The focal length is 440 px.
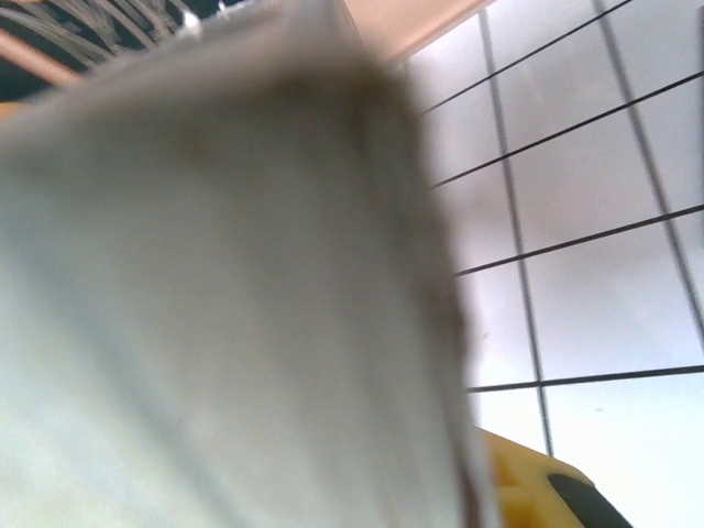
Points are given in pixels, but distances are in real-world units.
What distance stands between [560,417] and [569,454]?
24 millimetres

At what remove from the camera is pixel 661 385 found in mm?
262

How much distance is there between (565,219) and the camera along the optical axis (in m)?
0.334

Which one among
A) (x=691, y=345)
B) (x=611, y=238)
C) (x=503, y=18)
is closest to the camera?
(x=691, y=345)

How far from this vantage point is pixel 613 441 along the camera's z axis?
26.9cm

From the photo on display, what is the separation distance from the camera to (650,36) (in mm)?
335

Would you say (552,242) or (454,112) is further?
(454,112)

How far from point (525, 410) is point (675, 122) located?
0.230 metres

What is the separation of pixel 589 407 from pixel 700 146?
0.189m

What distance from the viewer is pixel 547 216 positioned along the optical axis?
34.5 centimetres

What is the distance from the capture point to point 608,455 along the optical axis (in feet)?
0.879

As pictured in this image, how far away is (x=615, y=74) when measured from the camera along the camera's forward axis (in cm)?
34.5

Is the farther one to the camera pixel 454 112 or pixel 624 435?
pixel 454 112

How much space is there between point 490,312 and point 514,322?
0.072 ft

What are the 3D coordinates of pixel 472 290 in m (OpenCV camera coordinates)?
(0.103, 0.019, 0.369)

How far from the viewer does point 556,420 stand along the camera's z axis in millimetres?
294

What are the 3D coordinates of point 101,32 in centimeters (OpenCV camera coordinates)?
(-32.2, -30.4, 55.3)
